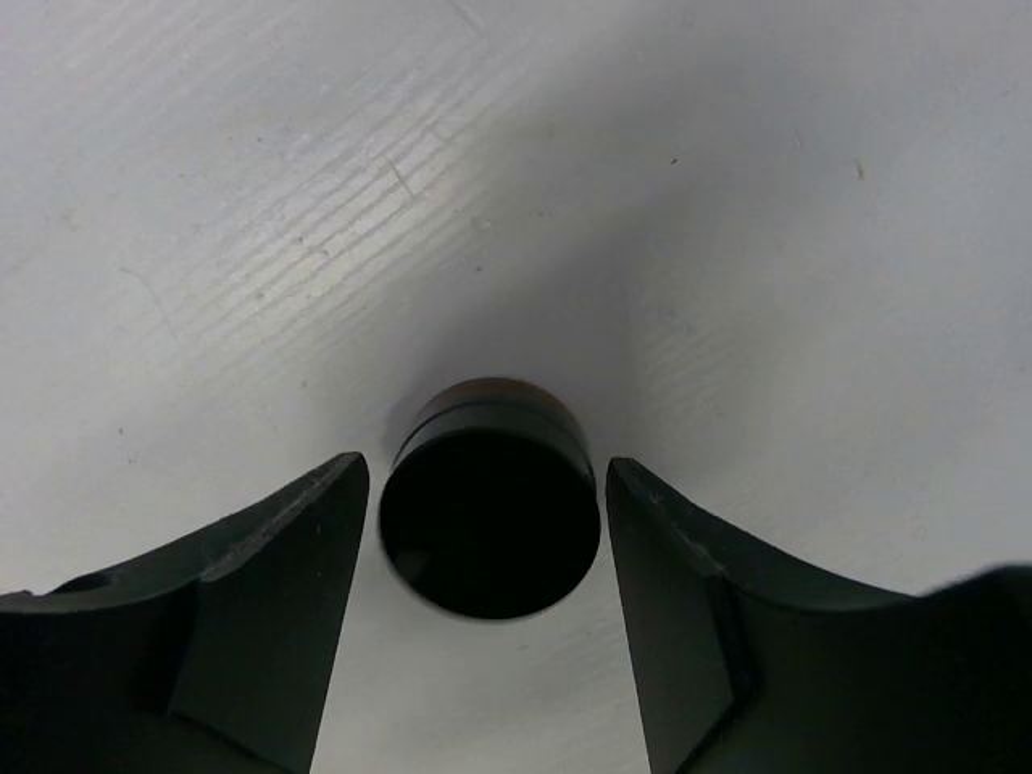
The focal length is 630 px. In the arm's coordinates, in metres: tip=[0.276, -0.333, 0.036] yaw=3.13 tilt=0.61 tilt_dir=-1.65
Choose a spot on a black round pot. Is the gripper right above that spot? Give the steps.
Black round pot: at (489, 507)
Where the gripper would land: (486, 468)
Gap right in the picture ≈ 0.001 m
Gap up in the picture ≈ -0.004 m
Picture right, in the arm's axes = (cos(yaw), sin(yaw)) = (cos(3.13), sin(3.13)) = (-1.000, 0.012)
Picture up, in the arm's axes = (-sin(yaw), cos(yaw)) = (-0.012, -1.000)
Move = gap right · picture right + gap up · picture up = 0.001 · (-1.000, 0.012) + (-0.004) · (-0.012, -1.000) = (-0.001, 0.004) m
Goal = tip + move = (0.276, -0.333) + (-0.001, 0.004) = (0.275, -0.329) m
Length of the move = √((-0.001)² + 0.004²) = 0.004 m
Lined up (within 0.02 m)? 0.004 < 0.02, so yes
